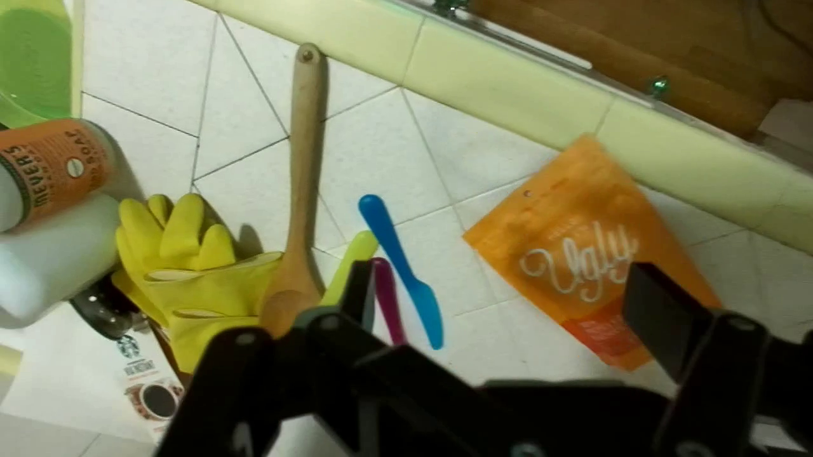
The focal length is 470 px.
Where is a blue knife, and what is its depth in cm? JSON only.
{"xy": [397, 254], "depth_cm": 43.5}
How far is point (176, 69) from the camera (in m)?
0.389
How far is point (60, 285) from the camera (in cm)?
36.9
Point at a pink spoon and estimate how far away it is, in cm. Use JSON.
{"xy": [389, 304], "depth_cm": 45.6}
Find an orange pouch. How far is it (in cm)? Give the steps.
Pixel: (571, 241)
Edge pixels: (542, 310), (658, 213)
Span in pixels = sqrt((658 - 542)**2 + (310 - 213)**2) = 151 px
Actual span ~ 12.5 cm
Distance = focal length * actual span / span in pixels = 470 * 12.5 / 151 = 38.9 cm
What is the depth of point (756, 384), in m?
0.088
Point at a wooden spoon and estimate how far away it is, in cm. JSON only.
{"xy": [305, 159], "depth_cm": 39.3}
